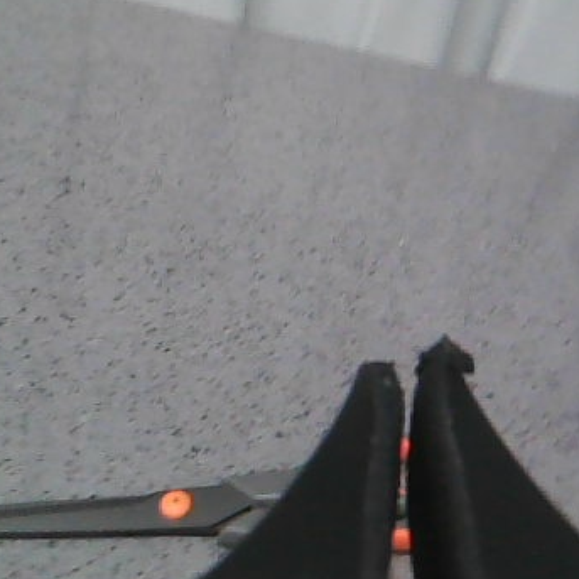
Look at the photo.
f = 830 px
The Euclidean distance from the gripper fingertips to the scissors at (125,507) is 19.4 centimetres.
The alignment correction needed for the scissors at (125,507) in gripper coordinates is 9.0 centimetres to the left and 12.1 centimetres down.
